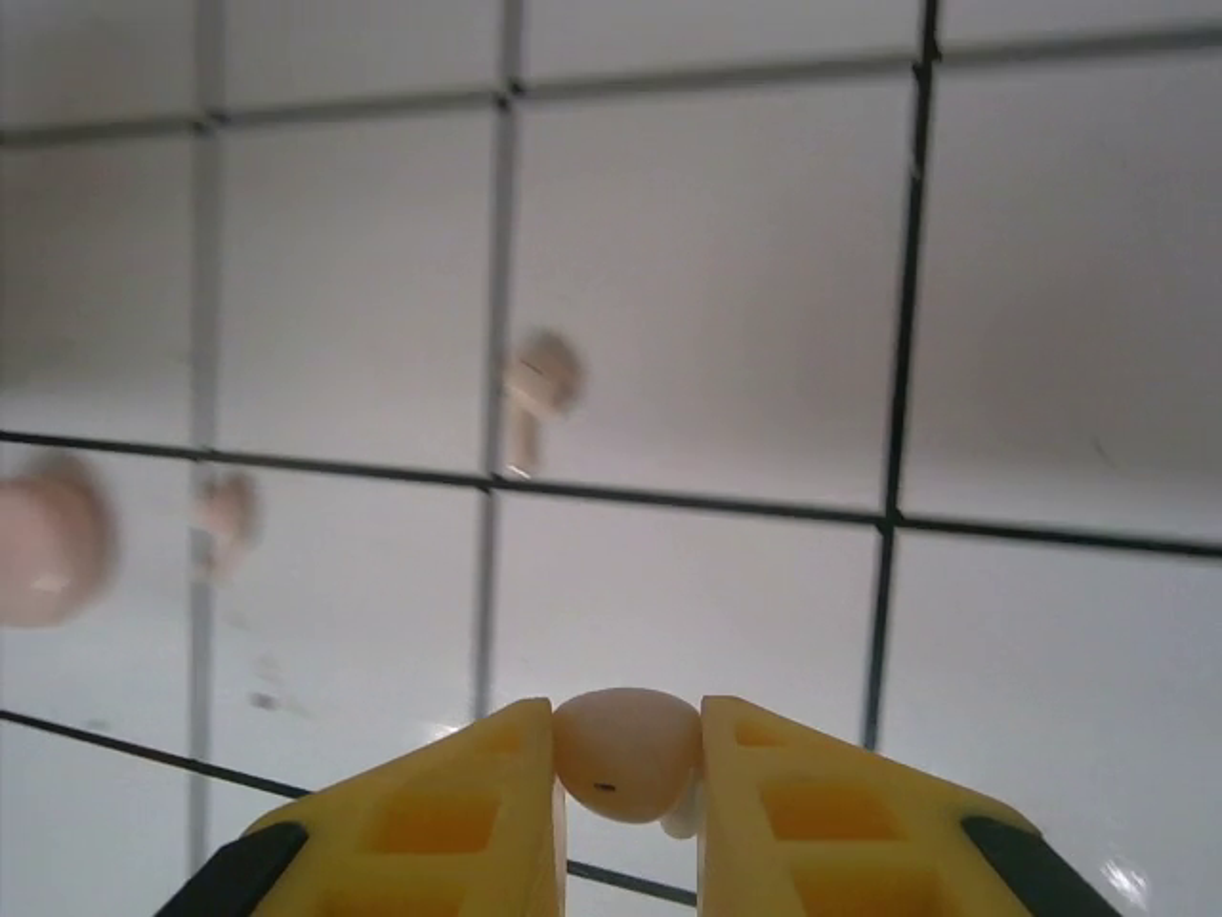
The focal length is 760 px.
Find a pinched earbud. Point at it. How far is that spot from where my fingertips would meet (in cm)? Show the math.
Where the fingertips would meet: at (627, 745), depth ≈ 9.3 cm
Pinched earbud: at (621, 749), depth ≈ 8.3 cm
Forward = object depth − fingertip depth = 8.3 − 9.3 = -1.0 cm
Right of the fingertips ≈ -0.1 cm
Down from the fingertips ≈ -0.3 cm
Straight-line distance = √(forward² + right² + down²) = √((-1.0)² + (-0.1)² + (-0.3)²) = 1.0 cm
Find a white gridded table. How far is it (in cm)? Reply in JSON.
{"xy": [1070, 287], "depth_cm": 15.5}
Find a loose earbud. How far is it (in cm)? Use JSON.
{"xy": [541, 392], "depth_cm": 19.3}
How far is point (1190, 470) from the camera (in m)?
0.150
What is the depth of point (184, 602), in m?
0.238
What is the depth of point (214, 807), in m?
0.239
